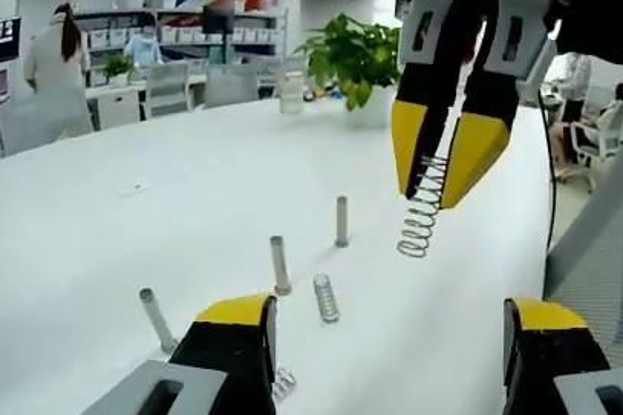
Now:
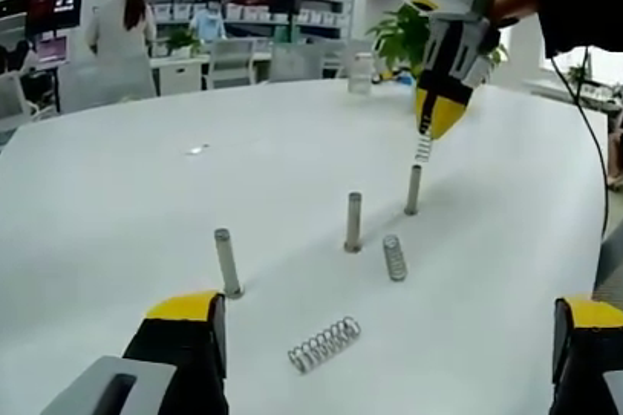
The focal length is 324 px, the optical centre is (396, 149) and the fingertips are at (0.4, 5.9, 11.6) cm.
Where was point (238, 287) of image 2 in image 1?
[173, 343]
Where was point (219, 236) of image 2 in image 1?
[144, 296]
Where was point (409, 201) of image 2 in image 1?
[339, 233]
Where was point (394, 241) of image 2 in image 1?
[324, 279]
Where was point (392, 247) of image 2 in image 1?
[323, 286]
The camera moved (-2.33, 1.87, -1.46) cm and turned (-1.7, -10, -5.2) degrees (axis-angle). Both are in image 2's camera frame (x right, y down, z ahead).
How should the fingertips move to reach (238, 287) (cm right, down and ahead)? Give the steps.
In image 1: (173, 343)
Lens distortion: too large to triangulate
Depth by eye ≈ 21.3 cm
Right of the camera ≈ -12.2 cm
Down from the camera ≈ 10.6 cm
Offset = (right, down, depth) - fingertips = (-12.2, 10.6, 21.3) - (0.4, 5.9, 11.6) = (-12.6, 4.7, 9.7) cm
Between the fingers? no
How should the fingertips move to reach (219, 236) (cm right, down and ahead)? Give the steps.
In image 1: (144, 296)
Lens distortion: too large to triangulate
Depth by eye ≈ 19.5 cm
Right of the camera ≈ -12.2 cm
Down from the camera ≈ 6.0 cm
Offset = (right, down, depth) - fingertips = (-12.2, 6.0, 19.5) - (0.4, 5.9, 11.6) = (-12.6, 0.1, 7.9) cm
Between the fingers? no
